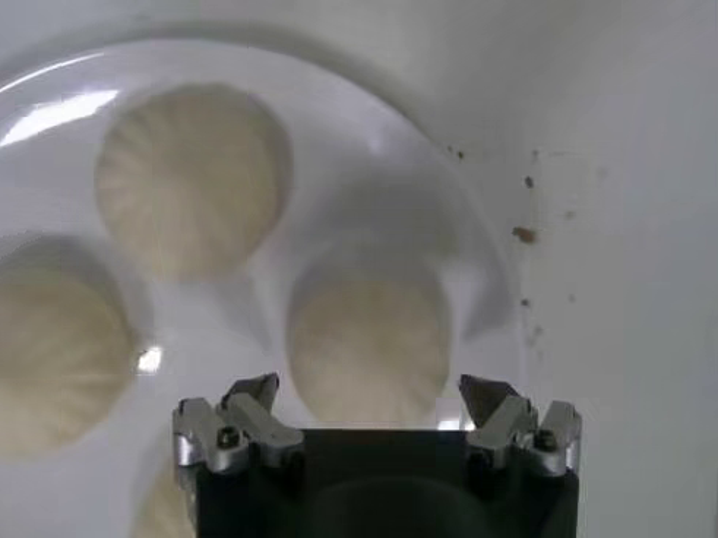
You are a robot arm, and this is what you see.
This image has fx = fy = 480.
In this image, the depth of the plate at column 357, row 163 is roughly 24 cm.
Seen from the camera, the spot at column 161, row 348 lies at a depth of 23 cm.
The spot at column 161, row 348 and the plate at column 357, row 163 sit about 13 cm from each other.
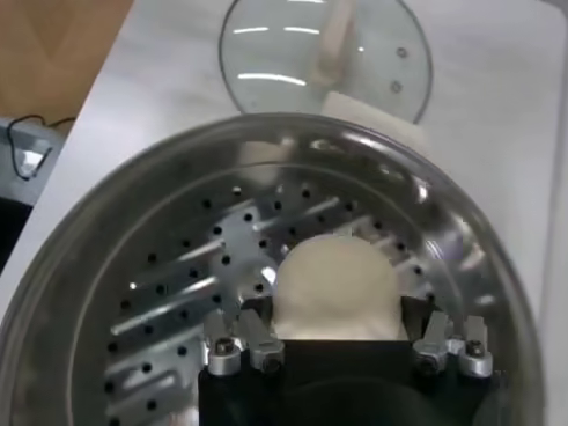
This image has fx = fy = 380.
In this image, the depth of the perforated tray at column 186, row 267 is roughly 28 cm.
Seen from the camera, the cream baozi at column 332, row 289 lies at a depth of 21 cm.
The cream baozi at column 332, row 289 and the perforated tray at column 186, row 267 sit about 12 cm from each other.
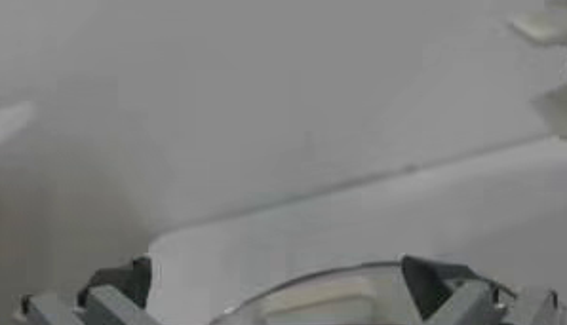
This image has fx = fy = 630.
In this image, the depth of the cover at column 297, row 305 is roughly 42 cm.
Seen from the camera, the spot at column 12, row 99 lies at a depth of 74 cm.
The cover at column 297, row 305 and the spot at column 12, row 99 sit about 50 cm from each other.
